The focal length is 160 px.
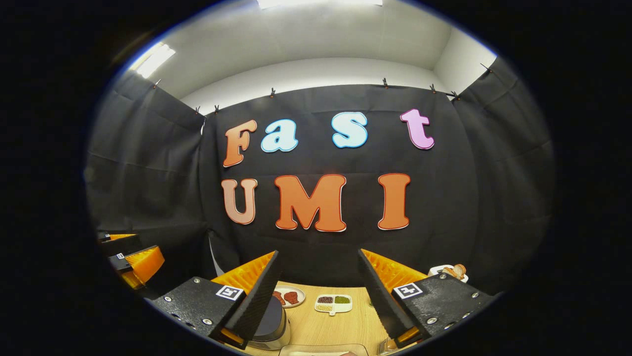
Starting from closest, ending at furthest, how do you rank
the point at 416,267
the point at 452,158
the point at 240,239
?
1. the point at 416,267
2. the point at 452,158
3. the point at 240,239

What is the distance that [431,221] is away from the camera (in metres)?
0.641

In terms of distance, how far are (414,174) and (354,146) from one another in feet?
1.203

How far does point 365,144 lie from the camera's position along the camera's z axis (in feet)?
2.639

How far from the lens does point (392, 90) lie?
2.810 feet

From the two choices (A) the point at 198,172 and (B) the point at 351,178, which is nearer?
(B) the point at 351,178

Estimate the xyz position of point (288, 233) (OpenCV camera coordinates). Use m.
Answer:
(-0.146, 0.334, 0.796)

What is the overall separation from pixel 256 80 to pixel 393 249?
1.909 m

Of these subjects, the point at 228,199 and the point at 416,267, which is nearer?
the point at 416,267

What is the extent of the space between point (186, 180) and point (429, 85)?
209.6 cm

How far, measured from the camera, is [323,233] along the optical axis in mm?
760

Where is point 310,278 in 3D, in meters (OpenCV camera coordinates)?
(-0.034, 0.638, 0.727)

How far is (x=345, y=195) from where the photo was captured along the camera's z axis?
2.527ft

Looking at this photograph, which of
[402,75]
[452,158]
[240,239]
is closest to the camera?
[452,158]

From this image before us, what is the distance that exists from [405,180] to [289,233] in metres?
0.679

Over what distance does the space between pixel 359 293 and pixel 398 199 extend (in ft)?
1.958

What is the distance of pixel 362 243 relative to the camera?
707mm

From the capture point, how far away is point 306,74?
113.1 centimetres

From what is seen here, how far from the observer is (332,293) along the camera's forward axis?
621mm

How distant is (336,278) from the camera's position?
0.697 m

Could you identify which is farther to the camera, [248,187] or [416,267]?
[248,187]

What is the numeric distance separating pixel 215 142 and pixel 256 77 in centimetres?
90.4

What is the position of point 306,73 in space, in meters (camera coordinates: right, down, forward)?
(-0.090, -1.061, 1.135)
